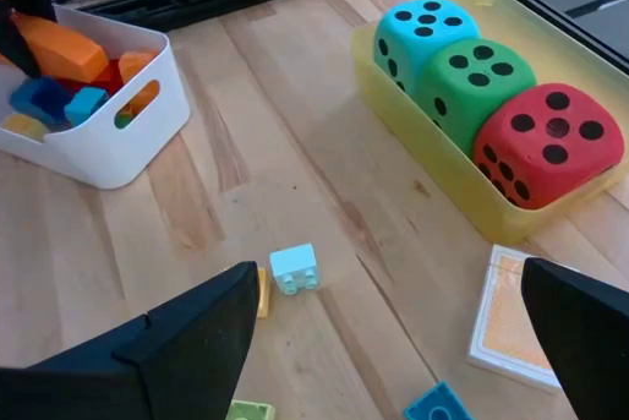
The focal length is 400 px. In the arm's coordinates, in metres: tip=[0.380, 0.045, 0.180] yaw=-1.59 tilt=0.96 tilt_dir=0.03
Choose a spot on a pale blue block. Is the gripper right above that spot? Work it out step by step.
Pale blue block: at (294, 270)
Going straight down, the gripper lands at: (398, 401)
Gap right in the image ≈ -0.070 m
Gap up in the image ≈ 0.082 m
Image right, in the arm's axes = (cos(yaw), sin(yaw)) = (cos(-1.59), sin(-1.59)) = (-0.019, -1.000)
Image up, in the arm's axes = (-sin(yaw), cos(yaw)) = (1.000, -0.019)
Move = gap right × image right + gap up × image up = -0.070 × (-0.019, -1.000) + 0.082 × (1.000, -0.019) = (0.083, 0.068) m
Goal = tip + move = (0.380, 0.045) + (0.083, 0.068) = (0.463, 0.113) m
Distance to move = √(0.083² + 0.068²) = 0.107 m
Lined up (within 0.02 m)? 0.107 ≥ 0.02, so no
